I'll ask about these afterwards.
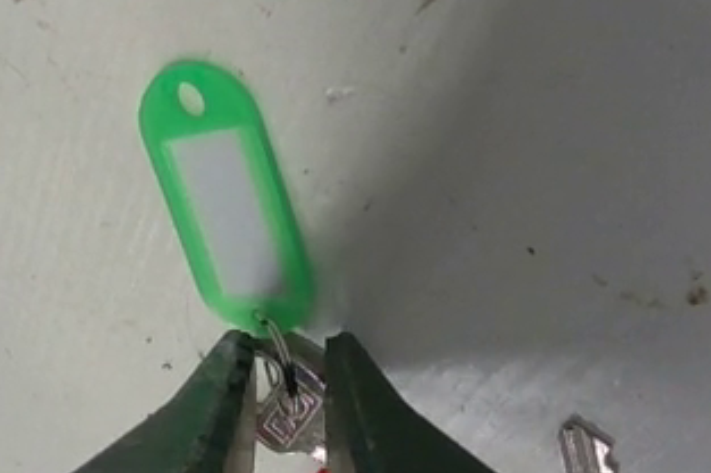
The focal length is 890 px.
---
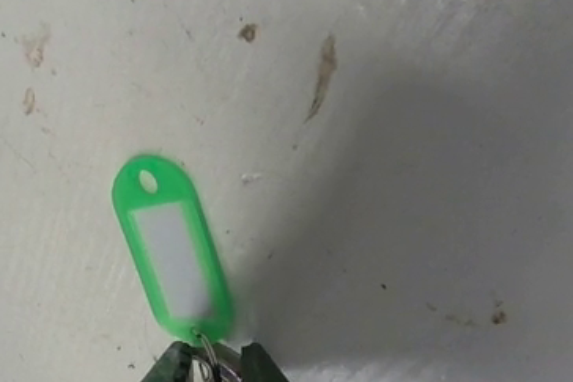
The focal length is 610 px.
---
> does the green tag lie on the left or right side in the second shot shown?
left
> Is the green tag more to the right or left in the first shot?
left
